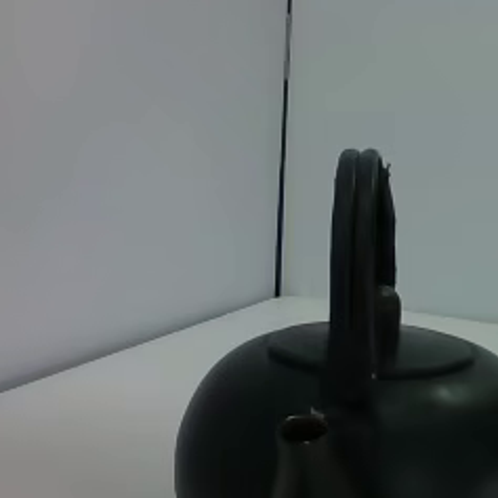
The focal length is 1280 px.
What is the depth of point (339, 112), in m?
0.906
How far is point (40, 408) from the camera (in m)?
0.660
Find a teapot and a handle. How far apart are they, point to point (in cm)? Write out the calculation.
Teapot: pixel (364, 457), depth ~ 40.2 cm
Handle: pixel (364, 305), depth ~ 40.9 cm
Offset across the image ~ 4.8 cm
Depth offset = 40.9 - 40.2 = 0.7 cm
Straight-line distance = sqrt(offset across the image**2 + depth offset**2) = sqrt(4.8**2 + 0.7**2) = 4.9 cm
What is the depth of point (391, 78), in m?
0.886
